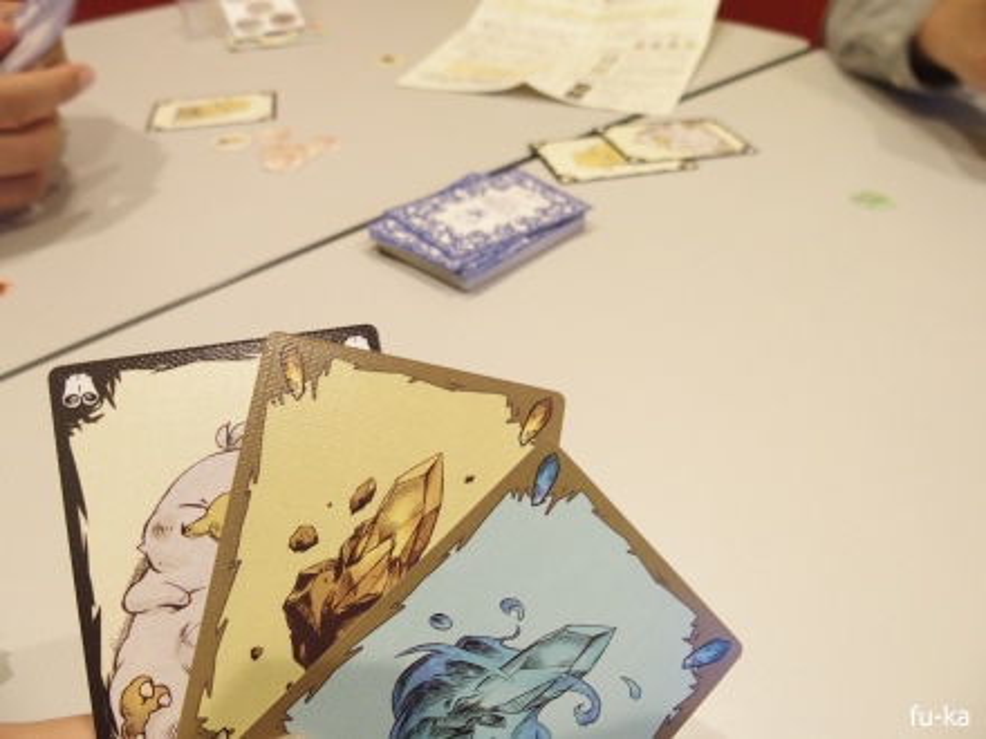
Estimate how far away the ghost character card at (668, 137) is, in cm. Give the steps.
Edges: (608, 141), (742, 137)
Actual span ≈ 8.8 cm
Span in the image = sqrt((742 - 608)^2 + (141 - 137)^2) = 134 px
Focal length ≈ 800 px
Distance from the camera = focal length * actual span / span in the image = 800 * 8.8 / 134 = 52.5 cm
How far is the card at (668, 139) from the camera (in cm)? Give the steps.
Edges: (610, 143), (745, 139)
Actual span ≈ 8.9 cm
Span in the image = sqrt((745 - 610)^2 + (143 - 139)^2) = 135 px
Distance from the camera = focal length * actual span / span in the image = 800 * 8.9 / 135 = 52.7 cm
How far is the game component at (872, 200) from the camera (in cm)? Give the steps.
Edges: (850, 197), (893, 203)
Actual span ≈ 2.5 cm
Span in the image = sqrt((893 - 850)^2 + (203 - 197)^2) = 43 px
Distance from the camera = focal length * actual span / span in the image = 800 * 2.5 / 43 = 46.5 cm
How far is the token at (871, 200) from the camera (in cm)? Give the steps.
Edges: (850, 197), (893, 202)
Actual span ≈ 2.4 cm
Span in the image = sqrt((893 - 850)^2 + (202 - 197)^2) = 43 px
Distance from the camera = focal length * actual span / span in the image = 800 * 2.4 / 43 = 44.7 cm
